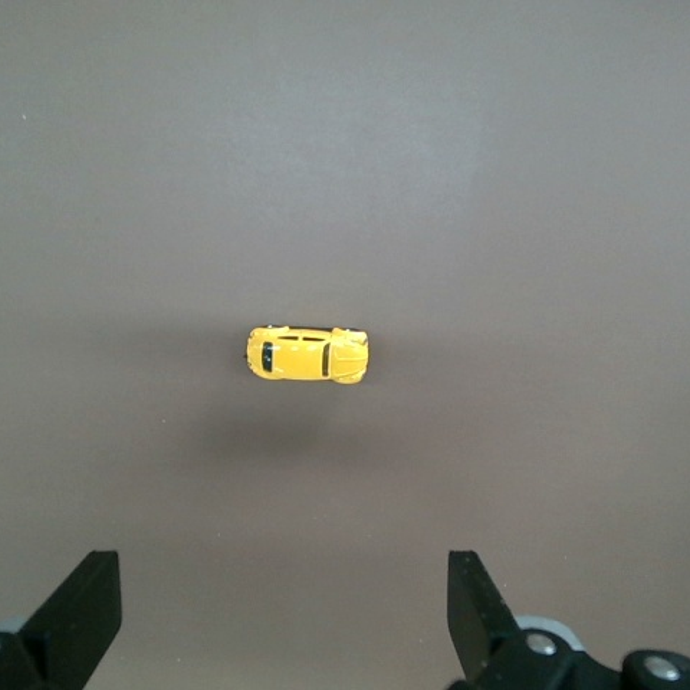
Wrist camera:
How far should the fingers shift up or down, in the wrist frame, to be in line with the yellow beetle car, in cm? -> Offset is 3.6 cm up.
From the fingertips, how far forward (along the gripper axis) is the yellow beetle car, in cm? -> I'd say 29.1 cm.
